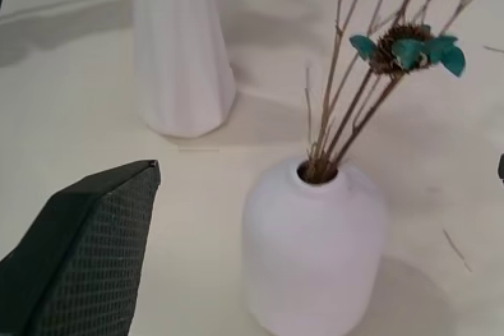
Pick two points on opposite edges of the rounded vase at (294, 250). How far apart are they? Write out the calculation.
True size ≈ 6.8 cm
Endpoints: (243, 250), (383, 250)
Apparent size = 383 - 243 = 140 px
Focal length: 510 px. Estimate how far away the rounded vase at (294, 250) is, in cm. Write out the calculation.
Distance = focal length · true size / apparent size = 510 · 6.8 / 140 = 24.8 cm
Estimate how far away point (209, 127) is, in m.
0.390
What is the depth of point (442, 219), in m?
0.346
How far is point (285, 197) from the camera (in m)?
0.233
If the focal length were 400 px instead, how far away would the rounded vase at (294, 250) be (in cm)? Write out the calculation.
Distance = focal length · true size / apparent size = 400 · 6.8 / 140 = 19.4 cm
